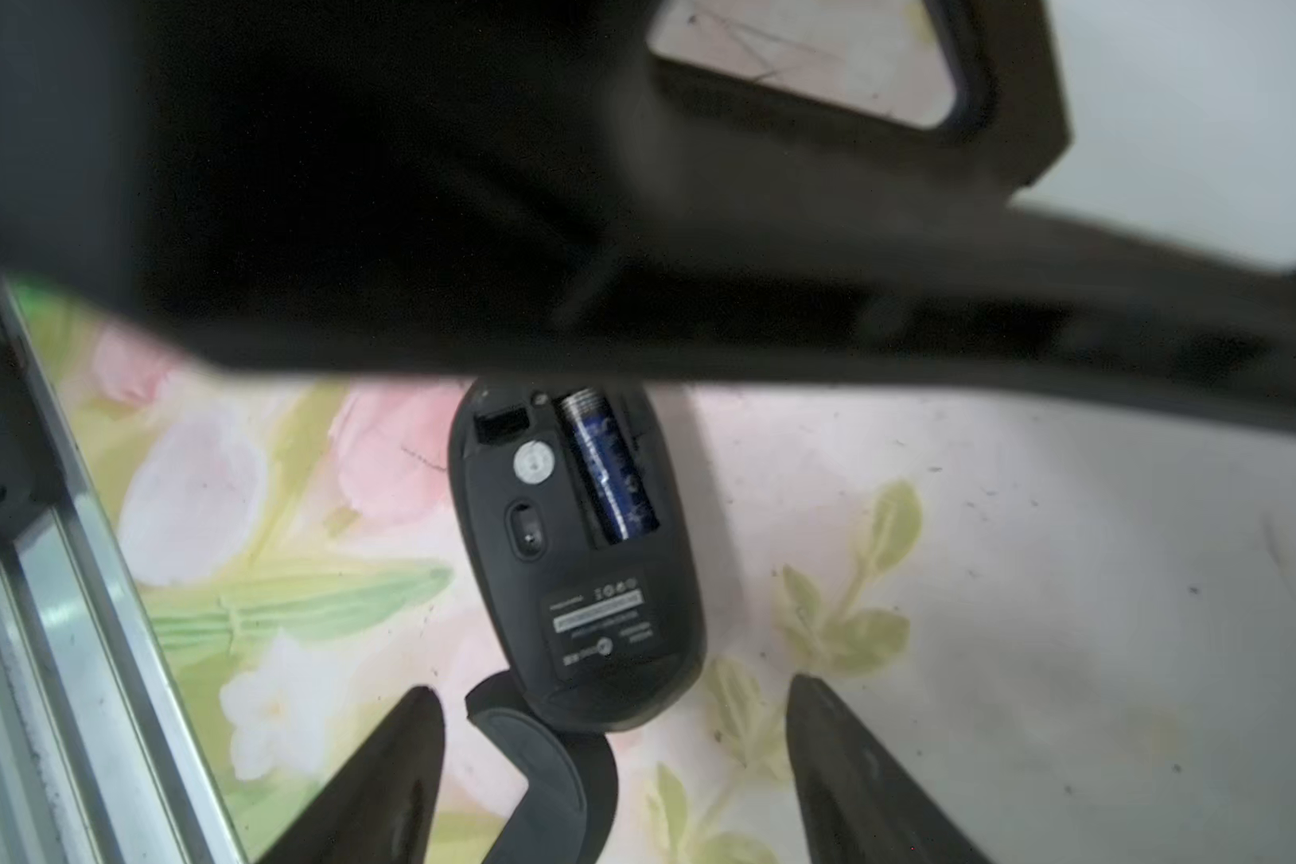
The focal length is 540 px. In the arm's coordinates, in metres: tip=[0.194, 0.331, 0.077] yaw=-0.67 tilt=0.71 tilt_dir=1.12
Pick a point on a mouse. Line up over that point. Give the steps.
Mouse: at (572, 550)
Spot straight below the gripper: (643, 661)
Error right in the image ~ -0.018 m
Error up in the image ~ 0.025 m
Image right, in the arm's axes = (cos(yaw), sin(yaw)) = (cos(-0.67), sin(-0.67)) = (0.784, -0.621)
Image up, in the arm's axes = (-sin(yaw), cos(yaw)) = (0.621, 0.784)
Move = error right * image right + error up * image up = -0.018 * (0.784, -0.621) + 0.025 * (0.621, 0.784) = (0.001, 0.031) m
Target = tip + move = (0.194, 0.331) + (0.001, 0.031) = (0.195, 0.362) m
Distance to move = sqrt(0.001**2 + 0.031**2) = 0.031 m
Lined up already (within 0.02 m)? 0.031 >= 0.02, so no
